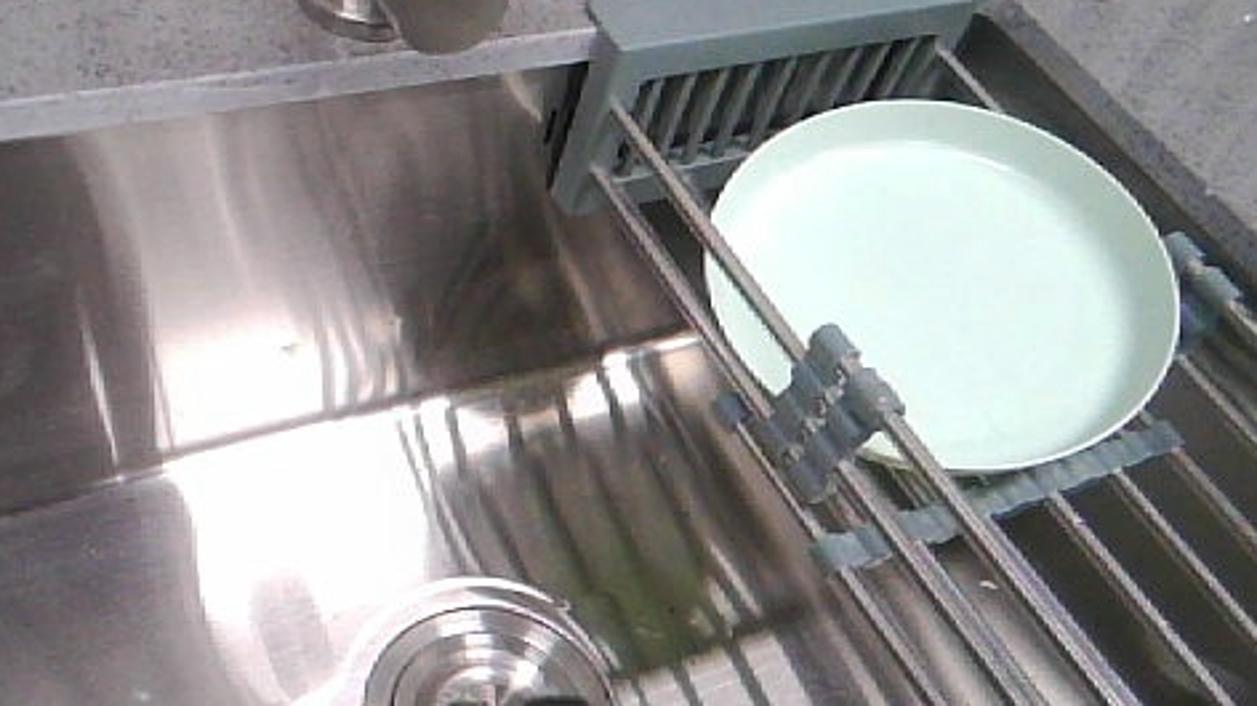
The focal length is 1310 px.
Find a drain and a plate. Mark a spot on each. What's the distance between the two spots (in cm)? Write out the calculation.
Drain: at (488, 643), depth ≈ 59.3 cm
Plate: at (992, 270), depth ≈ 55.7 cm
Offset across the image ≈ 27.0 cm
Depth offset = 59.3 - 55.7 = 3.6 cm
Distance = sqrt(offset across the image^2 + depth offset^2) = sqrt(27.0^2 + 3.6^2) = 27.2 cm
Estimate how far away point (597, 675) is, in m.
0.594
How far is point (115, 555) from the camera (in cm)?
58.1
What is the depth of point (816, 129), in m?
0.569
